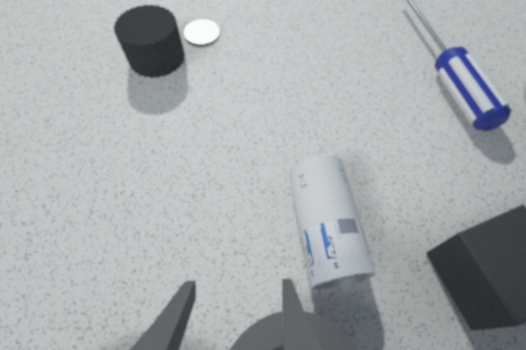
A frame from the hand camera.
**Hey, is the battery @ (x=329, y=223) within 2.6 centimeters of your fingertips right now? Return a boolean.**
false

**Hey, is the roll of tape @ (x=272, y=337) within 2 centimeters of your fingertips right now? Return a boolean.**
false

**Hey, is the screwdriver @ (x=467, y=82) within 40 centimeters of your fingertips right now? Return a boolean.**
true

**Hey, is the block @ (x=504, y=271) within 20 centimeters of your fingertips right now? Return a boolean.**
true

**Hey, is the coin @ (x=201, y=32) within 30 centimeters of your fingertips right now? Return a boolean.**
true

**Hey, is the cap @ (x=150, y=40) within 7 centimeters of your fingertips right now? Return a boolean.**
false

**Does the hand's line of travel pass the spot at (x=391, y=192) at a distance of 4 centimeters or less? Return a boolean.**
false

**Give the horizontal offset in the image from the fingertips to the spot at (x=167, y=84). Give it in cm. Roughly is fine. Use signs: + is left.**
5

